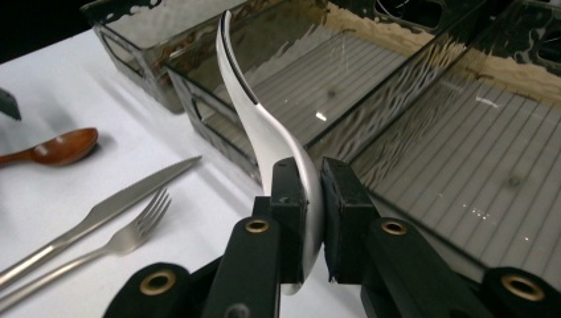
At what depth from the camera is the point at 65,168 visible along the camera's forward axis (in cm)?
27.3

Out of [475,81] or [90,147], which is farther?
[475,81]

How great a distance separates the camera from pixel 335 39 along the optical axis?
0.374 m

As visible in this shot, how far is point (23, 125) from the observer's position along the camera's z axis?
320 millimetres

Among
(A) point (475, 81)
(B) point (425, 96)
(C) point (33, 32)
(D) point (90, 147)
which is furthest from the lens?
(C) point (33, 32)

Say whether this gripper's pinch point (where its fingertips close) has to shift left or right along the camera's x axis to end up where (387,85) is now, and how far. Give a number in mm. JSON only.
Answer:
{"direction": "right", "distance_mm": 63}

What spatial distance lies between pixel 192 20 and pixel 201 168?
272 mm

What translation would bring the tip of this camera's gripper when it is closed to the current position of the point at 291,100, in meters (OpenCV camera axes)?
(0.003, -0.069, 0.191)

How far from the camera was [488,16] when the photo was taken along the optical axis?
0.263 m

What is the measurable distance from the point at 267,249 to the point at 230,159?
0.197 m

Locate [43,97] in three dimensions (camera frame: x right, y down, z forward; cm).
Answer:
(-29.2, -7.6, 35.1)

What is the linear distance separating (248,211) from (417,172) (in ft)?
0.457

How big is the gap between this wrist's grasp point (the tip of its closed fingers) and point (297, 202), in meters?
0.039

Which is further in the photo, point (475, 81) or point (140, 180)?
point (475, 81)

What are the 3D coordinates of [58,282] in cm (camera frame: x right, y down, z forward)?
(-15.7, 8.8, 20.2)

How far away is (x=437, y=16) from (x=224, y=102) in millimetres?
260

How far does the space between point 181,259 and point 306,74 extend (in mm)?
232

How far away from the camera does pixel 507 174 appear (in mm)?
224

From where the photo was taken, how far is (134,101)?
0.330 meters

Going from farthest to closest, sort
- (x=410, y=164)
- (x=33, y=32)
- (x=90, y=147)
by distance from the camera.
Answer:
1. (x=33, y=32)
2. (x=90, y=147)
3. (x=410, y=164)

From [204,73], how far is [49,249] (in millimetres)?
198

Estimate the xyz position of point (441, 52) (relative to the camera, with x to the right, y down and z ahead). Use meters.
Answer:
(0.136, -0.090, 0.242)

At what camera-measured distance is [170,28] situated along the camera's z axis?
40.0 centimetres

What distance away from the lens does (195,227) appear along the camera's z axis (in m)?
0.220

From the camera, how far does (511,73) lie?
285mm

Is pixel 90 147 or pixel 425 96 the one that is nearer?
pixel 425 96

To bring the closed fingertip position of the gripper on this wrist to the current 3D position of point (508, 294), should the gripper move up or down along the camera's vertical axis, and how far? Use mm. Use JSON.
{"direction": "down", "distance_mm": 17}
